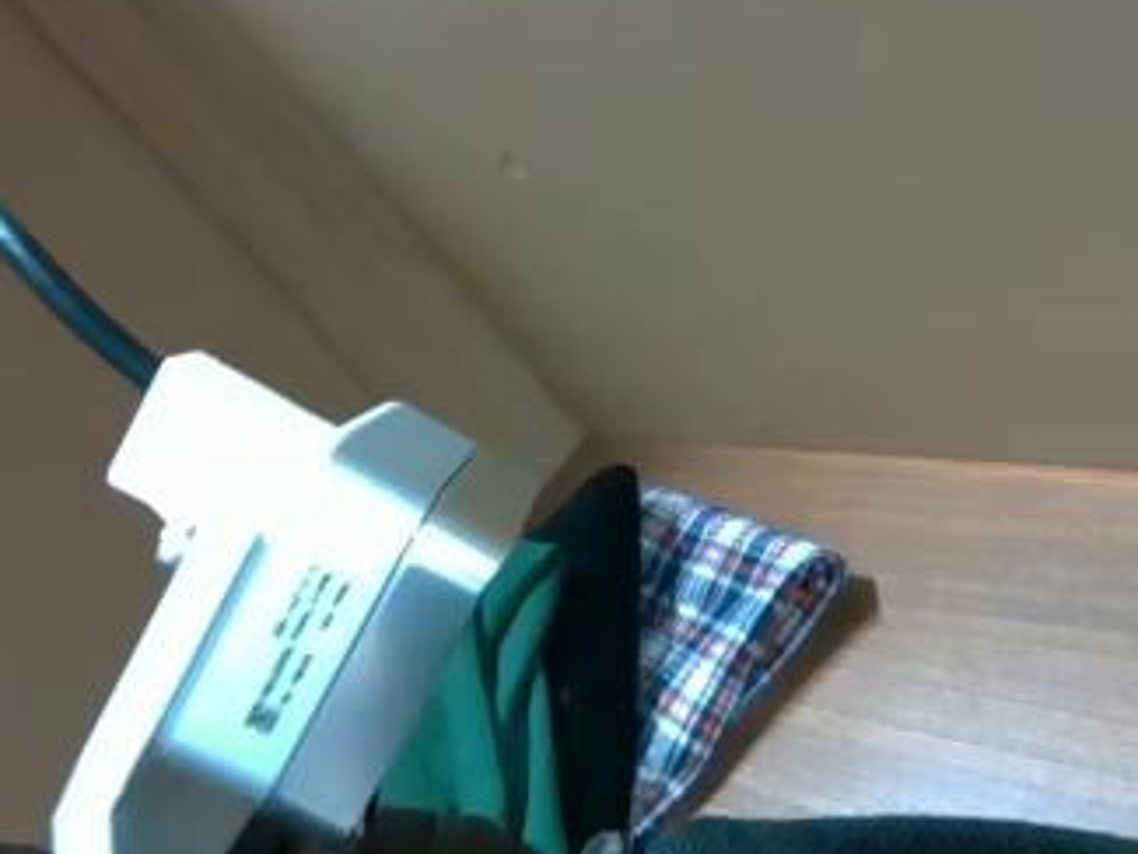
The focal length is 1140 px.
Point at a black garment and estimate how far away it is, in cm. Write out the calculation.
Position in the image: (597, 523)
Endpoints: (544, 658), (635, 658)
Size in the image = 635 - 544 = 91 px
True size ≈ 5.4 cm
Distance = focal length · true size / size in the image = 1140 · 5.4 / 91 = 67.6 cm
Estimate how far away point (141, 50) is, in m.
0.757
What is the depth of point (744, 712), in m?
0.641
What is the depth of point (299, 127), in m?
0.817
